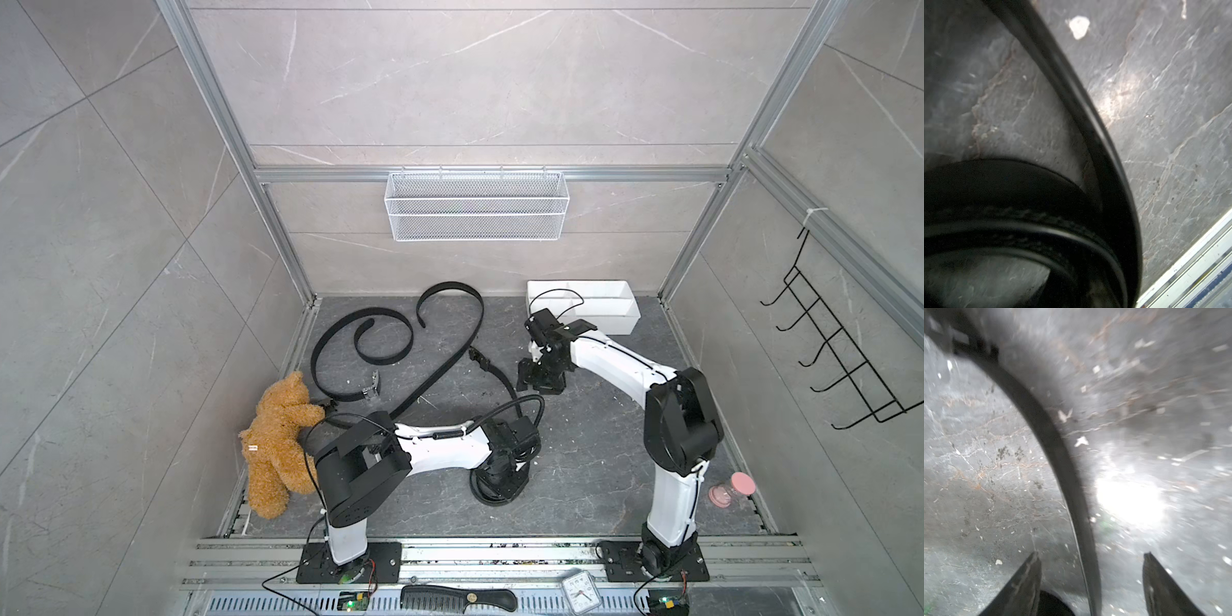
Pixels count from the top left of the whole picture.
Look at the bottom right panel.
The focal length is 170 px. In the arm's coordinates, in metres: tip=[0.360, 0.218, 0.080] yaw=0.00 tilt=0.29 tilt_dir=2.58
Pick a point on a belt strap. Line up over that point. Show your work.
Belt strap: at (1065, 457)
Spot straight below the gripper: (1114, 500)
Gap right in the picture ≈ -0.043 m
Gap up in the picture ≈ 0.035 m
Picture right, in the arm's axes = (cos(yaw), sin(yaw)) = (cos(0.00), sin(0.00)) = (1.000, 0.000)
Picture up, in the arm's axes = (-sin(yaw), cos(yaw)) = (0.000, 1.000)
Move = gap right · picture right + gap up · picture up = -0.043 · (1.000, 0.000) + 0.035 · (0.000, 1.000) = (-0.043, 0.035) m
New position = tip + move = (0.360, 0.218) + (-0.043, 0.035) = (0.317, 0.253) m
Length of the move = √((-0.043)² + 0.035²) = 0.055 m
Lined up before the move (within 0.02 m)? 0.055 ≥ 0.02, so no
